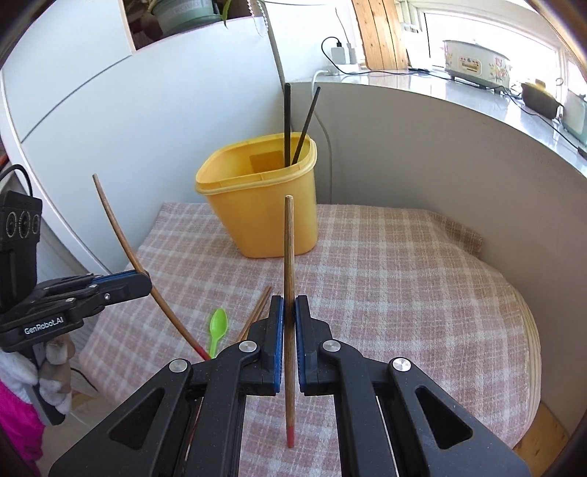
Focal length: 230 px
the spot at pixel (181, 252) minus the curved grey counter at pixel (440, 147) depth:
9.6 centimeters
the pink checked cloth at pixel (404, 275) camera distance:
23.9 centimeters
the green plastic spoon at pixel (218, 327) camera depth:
23.8 centimeters
